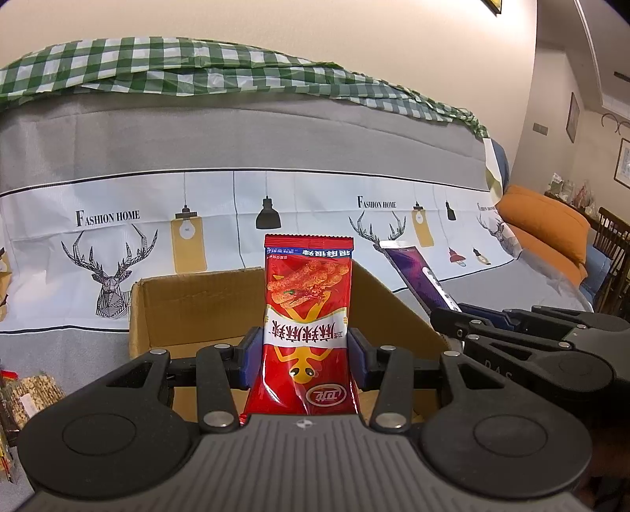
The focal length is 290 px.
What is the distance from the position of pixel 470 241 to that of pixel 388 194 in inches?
14.77

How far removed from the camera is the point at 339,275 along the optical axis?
16.8 centimetres

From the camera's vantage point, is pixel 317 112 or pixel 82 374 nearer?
pixel 82 374

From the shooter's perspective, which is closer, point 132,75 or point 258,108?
point 132,75

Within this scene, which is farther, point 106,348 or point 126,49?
point 126,49

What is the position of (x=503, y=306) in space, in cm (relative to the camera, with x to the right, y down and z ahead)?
(49.3, 10.6, 60.7)

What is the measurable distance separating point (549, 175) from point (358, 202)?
2.891 m

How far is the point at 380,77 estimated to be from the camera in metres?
0.794

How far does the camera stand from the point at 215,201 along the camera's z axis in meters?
0.532

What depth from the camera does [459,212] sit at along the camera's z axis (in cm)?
89.1

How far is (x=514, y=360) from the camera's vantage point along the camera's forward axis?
10.5 centimetres

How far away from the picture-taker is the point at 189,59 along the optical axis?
0.422 m

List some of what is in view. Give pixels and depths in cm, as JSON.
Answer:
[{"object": "purple snack packet", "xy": [421, 276], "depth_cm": 23.3}, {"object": "red snack packet", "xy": [307, 311], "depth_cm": 15.6}, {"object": "green checked cloth", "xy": [197, 79], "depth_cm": 44.0}, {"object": "sofa cover", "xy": [118, 221], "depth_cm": 45.3}, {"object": "orange cushion", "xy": [547, 232], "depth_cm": 87.3}, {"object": "open cardboard box", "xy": [189, 303], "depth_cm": 31.0}]

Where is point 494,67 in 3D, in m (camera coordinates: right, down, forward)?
(0.992, -1.037, 1.034)

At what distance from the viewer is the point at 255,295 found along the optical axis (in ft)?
1.143

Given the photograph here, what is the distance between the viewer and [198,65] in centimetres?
43.4

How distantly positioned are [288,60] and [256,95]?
0.429 ft

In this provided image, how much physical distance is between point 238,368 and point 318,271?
0.085m
